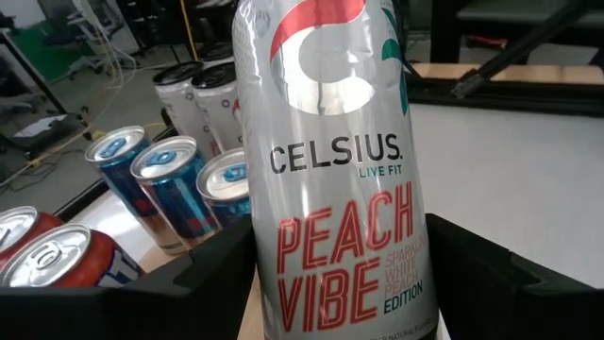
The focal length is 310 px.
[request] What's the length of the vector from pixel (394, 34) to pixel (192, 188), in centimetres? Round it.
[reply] Approx. 19 cm
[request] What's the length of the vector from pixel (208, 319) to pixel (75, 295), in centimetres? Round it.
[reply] Approx. 4 cm
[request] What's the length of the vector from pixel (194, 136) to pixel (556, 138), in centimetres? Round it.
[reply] Approx. 49 cm
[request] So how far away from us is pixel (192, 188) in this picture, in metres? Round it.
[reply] Approx. 0.23 m
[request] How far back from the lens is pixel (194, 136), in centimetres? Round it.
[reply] Approx. 33 cm
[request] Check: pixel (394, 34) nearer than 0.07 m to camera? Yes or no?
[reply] No
